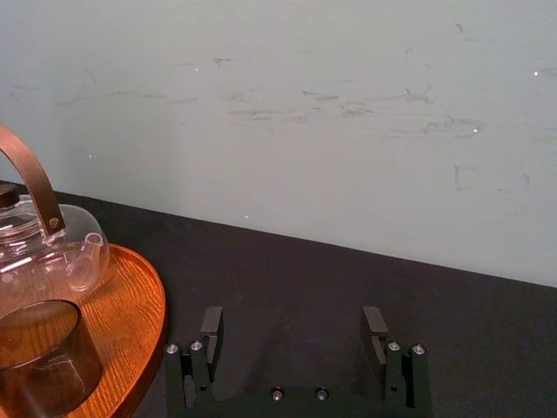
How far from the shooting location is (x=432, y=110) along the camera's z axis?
0.333 m

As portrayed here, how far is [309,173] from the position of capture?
41.6 cm

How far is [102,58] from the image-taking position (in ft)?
1.490

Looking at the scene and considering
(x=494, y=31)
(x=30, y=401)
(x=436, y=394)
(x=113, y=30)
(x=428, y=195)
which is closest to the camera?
(x=30, y=401)

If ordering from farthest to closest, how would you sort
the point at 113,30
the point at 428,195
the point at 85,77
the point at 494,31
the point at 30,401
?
the point at 85,77
the point at 113,30
the point at 428,195
the point at 494,31
the point at 30,401

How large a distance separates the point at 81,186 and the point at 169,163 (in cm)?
21.9

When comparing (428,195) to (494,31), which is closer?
(494,31)

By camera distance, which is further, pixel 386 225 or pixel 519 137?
pixel 386 225

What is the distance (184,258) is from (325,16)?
0.313 meters

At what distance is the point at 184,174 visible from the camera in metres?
0.490

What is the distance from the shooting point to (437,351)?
292 millimetres

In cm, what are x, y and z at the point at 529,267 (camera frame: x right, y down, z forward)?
(27.0, 5.8, 36.8)

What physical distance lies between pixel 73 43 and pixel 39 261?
0.320 m

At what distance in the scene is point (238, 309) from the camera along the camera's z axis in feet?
1.134

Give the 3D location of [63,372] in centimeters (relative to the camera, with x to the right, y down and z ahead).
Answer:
(-14.9, 10.9, 23.3)

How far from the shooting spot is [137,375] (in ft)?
0.841

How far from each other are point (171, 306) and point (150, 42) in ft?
1.030

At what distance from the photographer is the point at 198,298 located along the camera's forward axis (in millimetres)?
364

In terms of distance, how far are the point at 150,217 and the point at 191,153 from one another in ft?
0.452

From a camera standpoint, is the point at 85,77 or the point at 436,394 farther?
the point at 85,77

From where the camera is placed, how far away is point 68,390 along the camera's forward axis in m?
0.239

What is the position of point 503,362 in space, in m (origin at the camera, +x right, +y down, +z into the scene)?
(0.184, 0.122, 0.280)

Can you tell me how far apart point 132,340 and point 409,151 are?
12.98 inches
